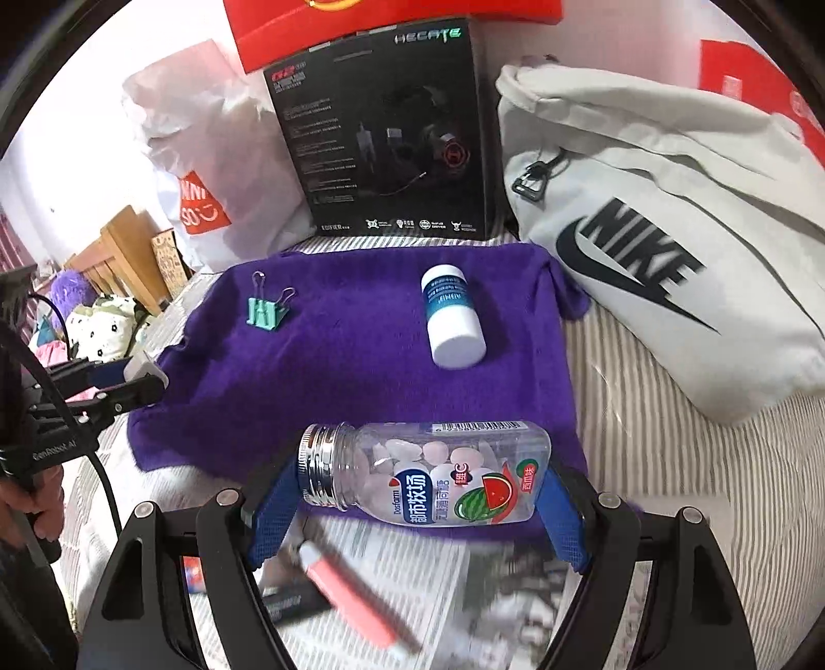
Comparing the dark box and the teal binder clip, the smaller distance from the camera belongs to the dark box.
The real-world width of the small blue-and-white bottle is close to 33 mm.
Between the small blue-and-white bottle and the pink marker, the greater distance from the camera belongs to the small blue-and-white bottle.
